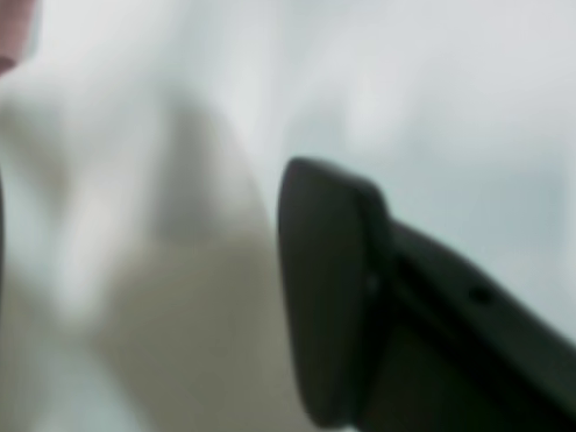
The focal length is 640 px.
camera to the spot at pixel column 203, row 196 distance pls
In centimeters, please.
Its depth is about 13.3 centimeters.

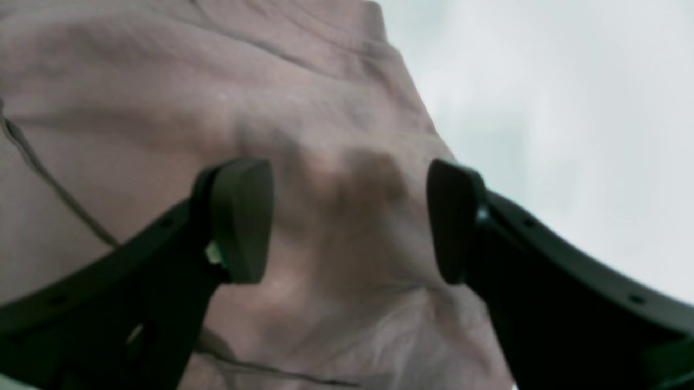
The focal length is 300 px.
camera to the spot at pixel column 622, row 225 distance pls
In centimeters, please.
Its depth is about 16.7 centimeters.

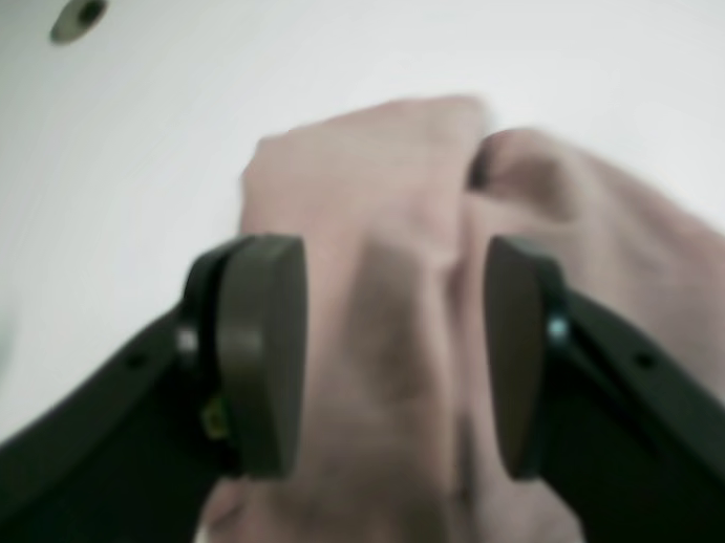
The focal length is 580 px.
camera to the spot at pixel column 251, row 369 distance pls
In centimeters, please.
Its depth is about 8.6 centimeters.

